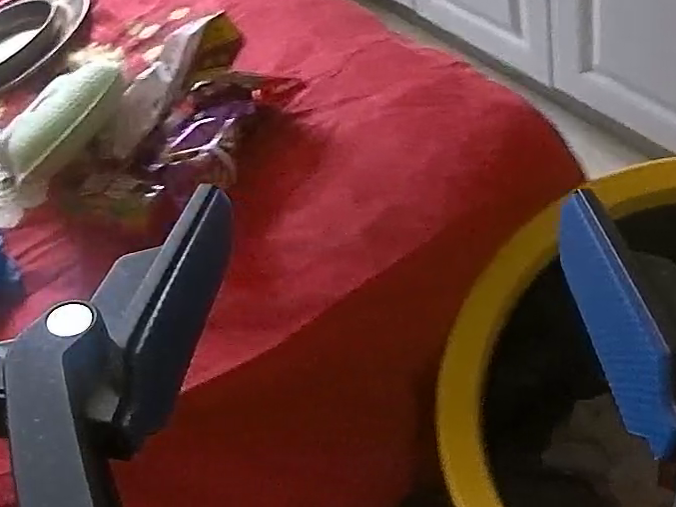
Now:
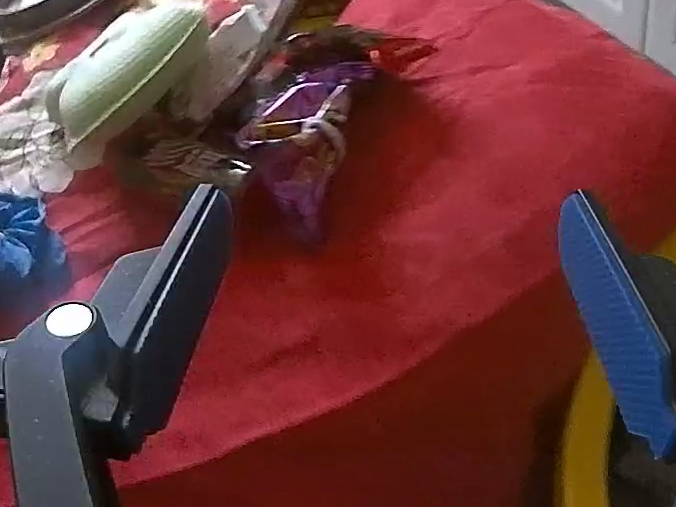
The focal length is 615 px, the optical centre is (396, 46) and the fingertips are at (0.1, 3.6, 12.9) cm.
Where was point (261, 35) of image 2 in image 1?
[167, 85]
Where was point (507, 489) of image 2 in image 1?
[395, 448]
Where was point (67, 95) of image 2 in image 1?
[12, 146]
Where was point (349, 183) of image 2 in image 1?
[239, 195]
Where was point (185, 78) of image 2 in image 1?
[108, 124]
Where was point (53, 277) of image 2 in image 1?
[11, 292]
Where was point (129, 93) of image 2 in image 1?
[60, 138]
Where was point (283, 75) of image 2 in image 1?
[188, 117]
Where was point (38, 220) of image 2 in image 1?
out of view
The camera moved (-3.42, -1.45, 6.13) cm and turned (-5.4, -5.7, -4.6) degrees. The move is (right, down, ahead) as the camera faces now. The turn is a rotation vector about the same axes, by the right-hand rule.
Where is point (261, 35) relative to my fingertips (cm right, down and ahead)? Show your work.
Match in image 1: (167, 85)
Lens distortion: too large to triangulate
Depth by eye ≈ 29.2 cm
Right of the camera = (x - centre x) · depth / focal length = (261 - 396) · 29.2 / 615 = -6.4 cm
Down from the camera = (y - centre y) · depth / focal length = (35 - 46) · 29.2 / 615 = -0.5 cm
Offset = (right, down, depth) - fingertips = (-6.4, -0.5, 29.2) - (0.1, 3.6, 12.9) = (-6.5, -4.1, 16.3) cm
Between the fingers? no
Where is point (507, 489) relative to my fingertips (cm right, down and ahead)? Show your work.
Match in image 1: (395, 448)
Lens distortion: too large to triangulate
Depth by eye ≈ 19.7 cm
Right of the camera ≈ 4.5 cm
Down from the camera ≈ 17.8 cm
Offset = (right, down, depth) - fingertips = (4.5, 17.8, 19.7) - (0.1, 3.6, 12.9) = (4.4, 14.2, 6.8) cm
Between the fingers? no
